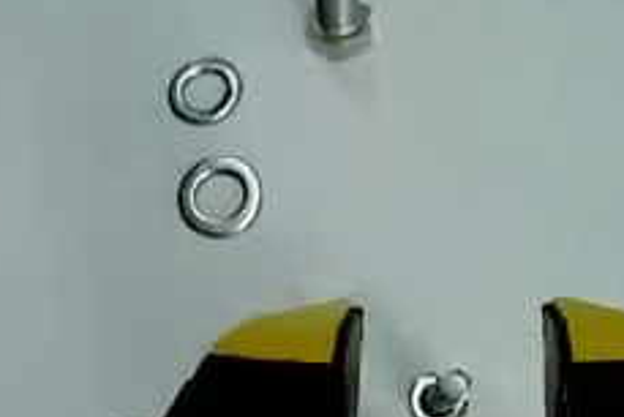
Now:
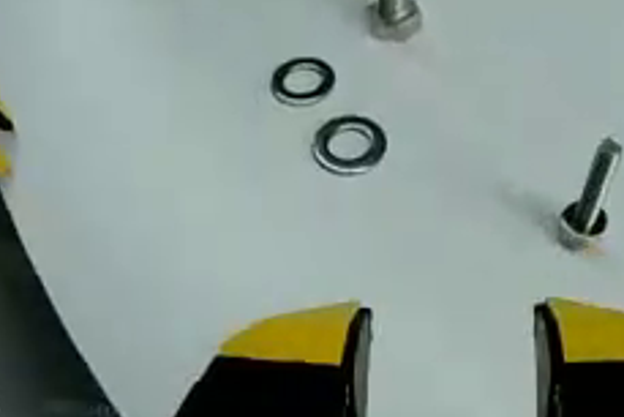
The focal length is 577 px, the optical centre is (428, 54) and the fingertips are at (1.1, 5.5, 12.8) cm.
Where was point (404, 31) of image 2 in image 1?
[345, 49]
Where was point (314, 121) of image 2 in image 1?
[195, 151]
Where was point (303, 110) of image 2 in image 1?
[194, 129]
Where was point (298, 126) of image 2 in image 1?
[179, 151]
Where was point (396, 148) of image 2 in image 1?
[265, 211]
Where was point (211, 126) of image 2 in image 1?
[97, 121]
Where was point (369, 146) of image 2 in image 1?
[237, 205]
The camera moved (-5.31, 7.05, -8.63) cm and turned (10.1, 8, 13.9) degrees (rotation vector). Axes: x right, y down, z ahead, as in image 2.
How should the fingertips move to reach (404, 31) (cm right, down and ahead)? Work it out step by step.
Match in image 1: (345, 49)
Lens distortion: small
With the camera's turn undone = (345, 49) rotated by (-10.1, -8, -13.9) degrees = (273, 184)
Parallax in y = 184 - 31 = 153 px
Pixels from centre = 184 - 54 = 130 px
Depth = (focal length * move down - pixels from centre * move ahead) / parallax = (577 * 7.05 - 130 * (-8.63)) / 153 = (4067.85 - (-1121.9)) / 153 = 5189.75 / 153 = 33.9 cm
Right of the camera = (x - centre x) * depth / focal length = (404 - 428) * 33.9 / 577 = -1.4 cm
Down from the camera = (y - centre y) * depth / focal length = (31 - 54) * 33.9 / 577 = -1.4 cm
From the fingertips = (right, down, depth) - fingertips = (-1.4, -1.4, 33.9) - (1.1, 5.5, 12.8) = (-2.5, -6.9, 21.1) cm
Between the fingers? no
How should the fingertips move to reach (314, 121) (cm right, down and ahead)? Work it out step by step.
Match in image 1: (195, 151)
Lens distortion: large, but it has little effect on this depth
With the camera's turn undone = (195, 151) rotated by (-10.1, -8, -13.9) degrees = (127, 342)
Parallax in y = 342 - 121 = 221 px
Pixels from centre = 342 - 54 = 288 px
Depth = (focal length * move down - pixels from centre * move ahead) / parallax = (577 * 7.05 - 288 * (-8.63)) / 221 = (4067.85 - (-2485.44)) / 221 = 6553.29 / 221 = 29.7 cm
Right of the camera = (x - centre x) * depth / focal length = (314 - 428) * 29.7 / 577 = -5.9 cm
Down from the camera = (y - centre y) * depth / focal length = (121 - 54) * 29.7 / 577 = 3.4 cm
From the fingertips = (right, down, depth) - fingertips = (-5.9, 3.4, 29.7) - (1.1, 5.5, 12.8) = (-7.0, -2.1, 16.9) cm
Between the fingers? no
